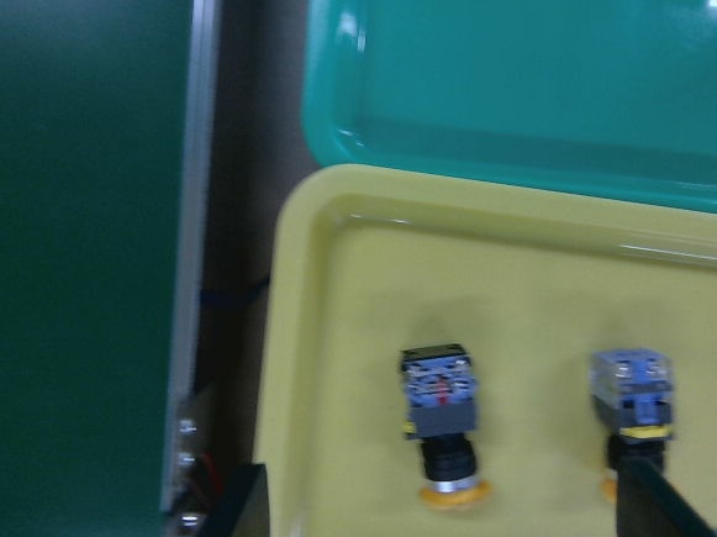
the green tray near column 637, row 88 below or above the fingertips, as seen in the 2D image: above
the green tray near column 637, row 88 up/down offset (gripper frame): up: 14.0 centimetres
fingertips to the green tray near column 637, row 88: 23.7 centimetres
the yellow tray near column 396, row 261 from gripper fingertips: 15.5 centimetres
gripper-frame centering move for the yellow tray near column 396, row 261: left: 1.3 centimetres, then up: 4.9 centimetres
